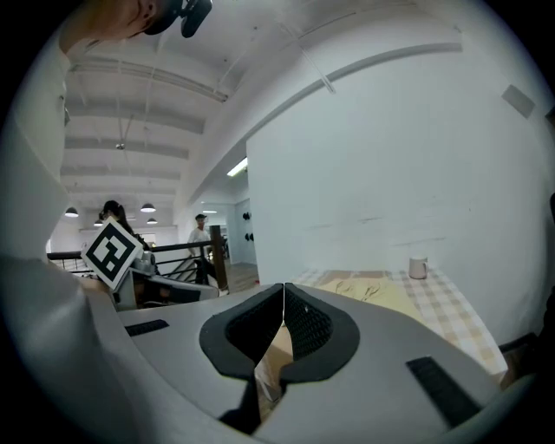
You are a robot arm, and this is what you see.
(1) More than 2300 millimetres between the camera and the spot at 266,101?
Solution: no
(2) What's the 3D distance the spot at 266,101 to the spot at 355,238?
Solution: ~153 centimetres
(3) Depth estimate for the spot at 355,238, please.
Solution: I'd say 68 centimetres.
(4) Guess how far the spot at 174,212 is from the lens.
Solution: Approximately 436 centimetres.
